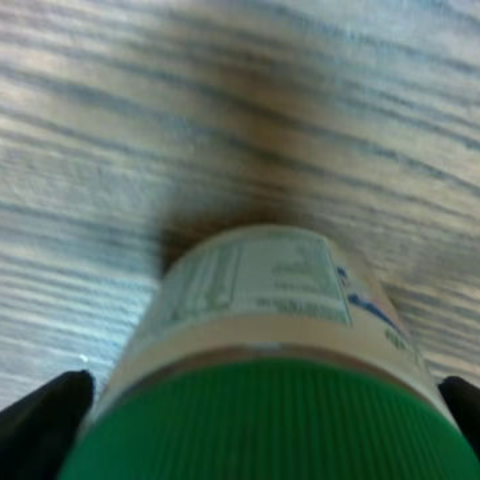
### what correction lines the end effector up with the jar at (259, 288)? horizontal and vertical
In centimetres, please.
0.1 left, then 3.2 up

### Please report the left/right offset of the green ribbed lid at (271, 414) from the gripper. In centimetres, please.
0.1 right

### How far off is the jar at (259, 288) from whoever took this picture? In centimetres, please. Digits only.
7.5

